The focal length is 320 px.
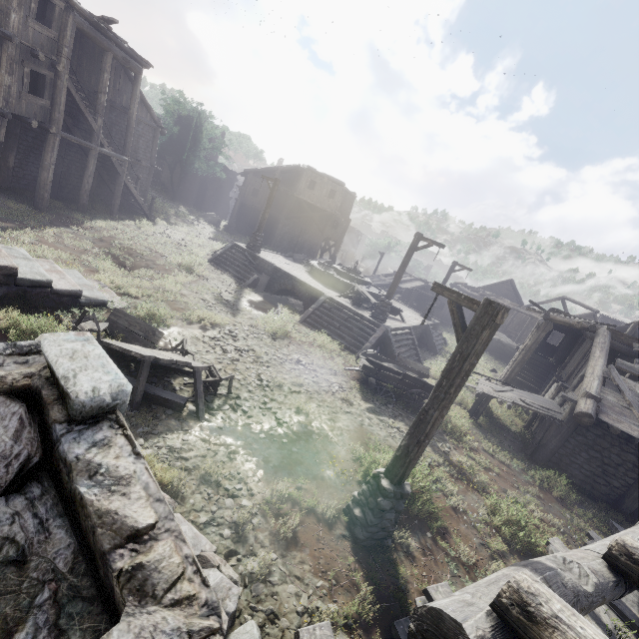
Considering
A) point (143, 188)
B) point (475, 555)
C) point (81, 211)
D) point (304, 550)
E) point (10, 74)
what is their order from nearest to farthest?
point (304, 550) < point (475, 555) < point (10, 74) < point (81, 211) < point (143, 188)

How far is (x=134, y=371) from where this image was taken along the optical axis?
25.0ft

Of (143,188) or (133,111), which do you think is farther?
(143,188)

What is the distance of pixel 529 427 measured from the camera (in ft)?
48.7

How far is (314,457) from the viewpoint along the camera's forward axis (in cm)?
740

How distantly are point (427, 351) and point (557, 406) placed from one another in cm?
858

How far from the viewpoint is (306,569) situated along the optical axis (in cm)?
497

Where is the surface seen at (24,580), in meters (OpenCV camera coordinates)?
(-0.87, 0.77, 0.94)

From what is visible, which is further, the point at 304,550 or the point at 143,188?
the point at 143,188

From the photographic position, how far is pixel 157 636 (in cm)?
87

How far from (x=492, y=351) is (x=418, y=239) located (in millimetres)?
21096

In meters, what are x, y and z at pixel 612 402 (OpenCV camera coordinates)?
(10.58, 3.01, 11.53)

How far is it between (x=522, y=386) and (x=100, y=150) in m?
29.4

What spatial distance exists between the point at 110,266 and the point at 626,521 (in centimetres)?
2186

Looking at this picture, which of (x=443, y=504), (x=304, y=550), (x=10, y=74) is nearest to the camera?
(x=304, y=550)

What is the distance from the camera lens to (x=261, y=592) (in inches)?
174

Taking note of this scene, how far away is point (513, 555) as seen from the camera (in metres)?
7.08

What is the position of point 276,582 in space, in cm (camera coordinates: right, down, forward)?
(-63, 380, 461)

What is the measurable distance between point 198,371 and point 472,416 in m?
11.6

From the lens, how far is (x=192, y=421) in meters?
6.89

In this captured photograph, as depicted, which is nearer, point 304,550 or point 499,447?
point 304,550

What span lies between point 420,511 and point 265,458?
3717 millimetres

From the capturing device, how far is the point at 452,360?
5.17 m
